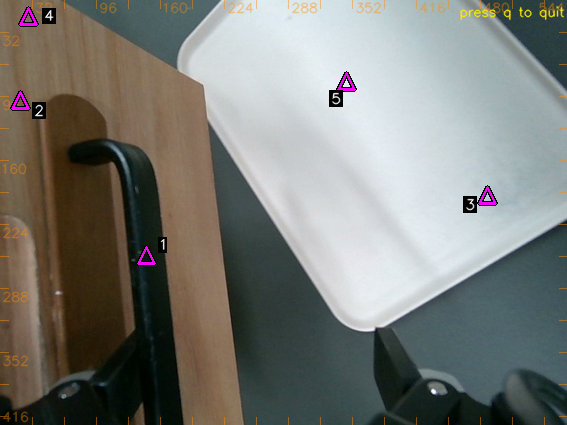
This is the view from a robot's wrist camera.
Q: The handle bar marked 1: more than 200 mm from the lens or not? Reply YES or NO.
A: NO
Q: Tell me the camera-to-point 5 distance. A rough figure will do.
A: ~368 mm
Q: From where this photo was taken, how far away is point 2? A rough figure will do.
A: ~144 mm
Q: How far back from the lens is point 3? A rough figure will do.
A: ~321 mm
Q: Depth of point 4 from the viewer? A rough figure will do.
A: ~152 mm
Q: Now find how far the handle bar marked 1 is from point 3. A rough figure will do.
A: ~297 mm
